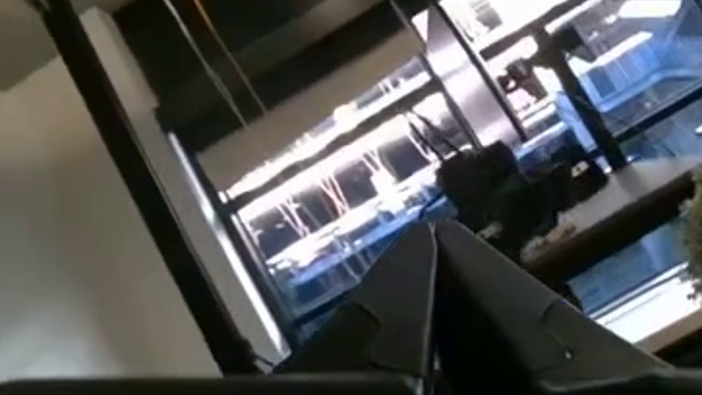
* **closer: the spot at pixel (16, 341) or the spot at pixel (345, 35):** spot at pixel (16, 341)
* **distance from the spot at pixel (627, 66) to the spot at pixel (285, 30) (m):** 2.1
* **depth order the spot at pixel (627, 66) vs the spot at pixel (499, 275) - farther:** spot at pixel (627, 66)
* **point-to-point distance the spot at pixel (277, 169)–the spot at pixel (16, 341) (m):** 1.6
